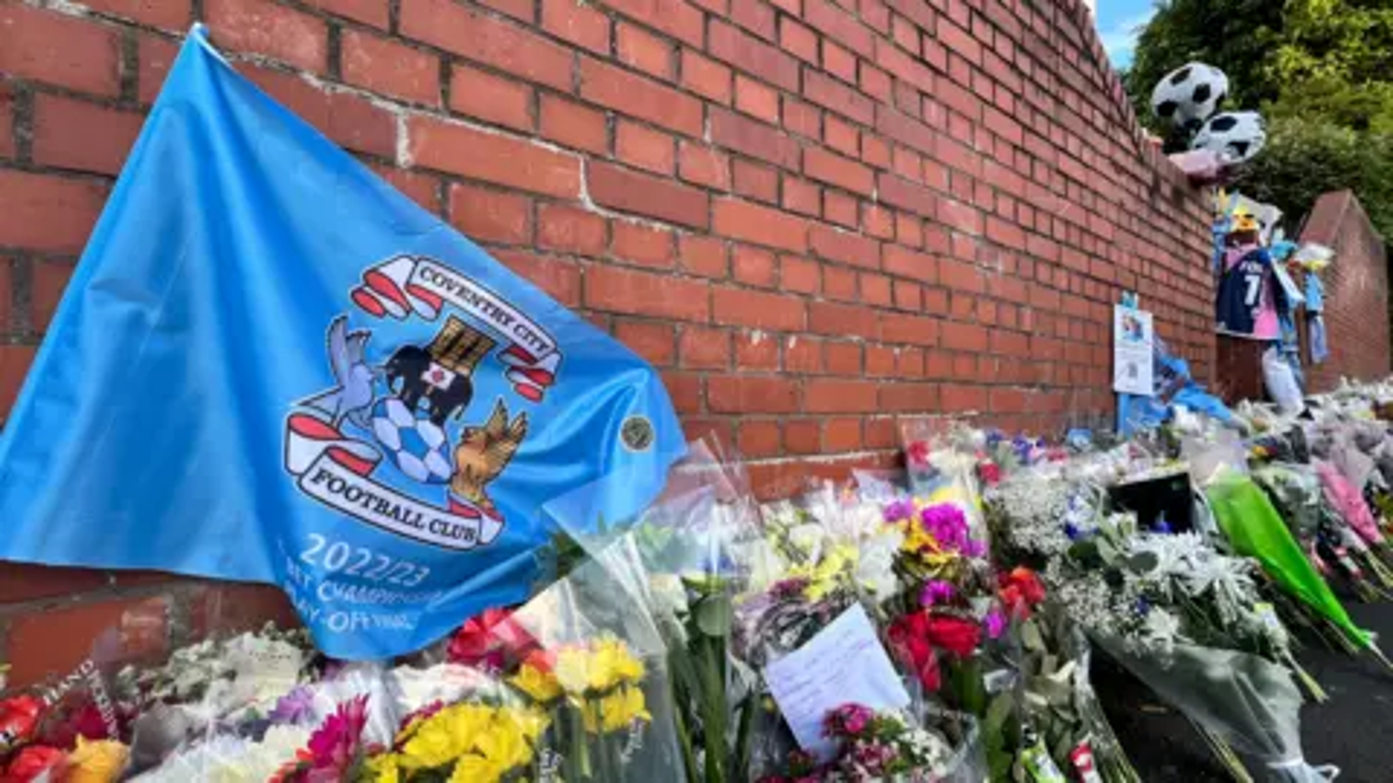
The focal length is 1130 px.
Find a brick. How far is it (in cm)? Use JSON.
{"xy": [491, 158], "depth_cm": 139.9}
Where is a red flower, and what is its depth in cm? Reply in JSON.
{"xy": [491, 642], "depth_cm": 108.1}
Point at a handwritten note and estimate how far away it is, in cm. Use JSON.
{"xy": [834, 680], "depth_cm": 119.1}
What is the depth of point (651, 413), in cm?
153.1
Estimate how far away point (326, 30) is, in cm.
123.6
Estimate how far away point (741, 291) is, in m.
1.787
